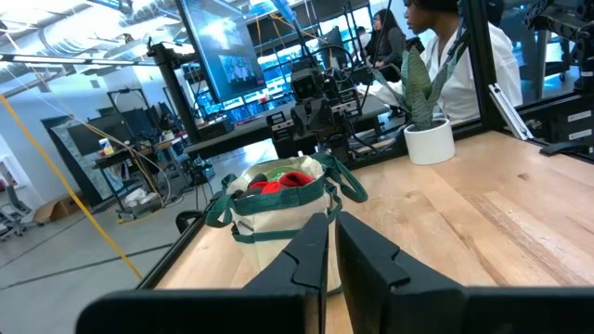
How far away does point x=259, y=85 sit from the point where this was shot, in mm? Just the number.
1482
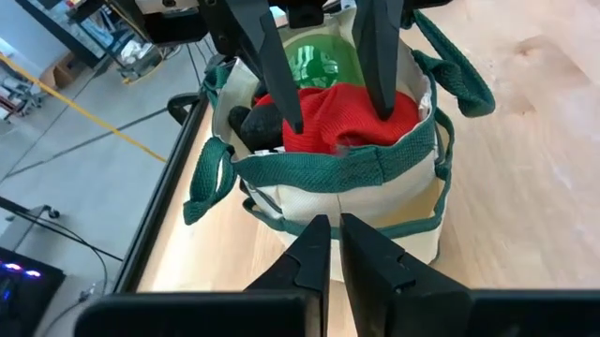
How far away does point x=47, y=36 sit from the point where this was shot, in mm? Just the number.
4639
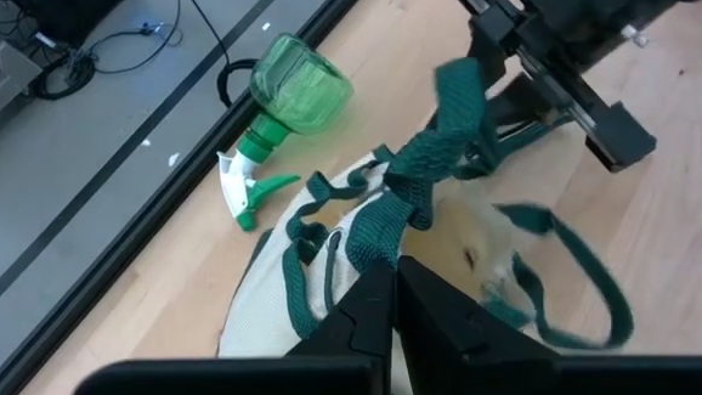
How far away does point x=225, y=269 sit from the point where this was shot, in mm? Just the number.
359
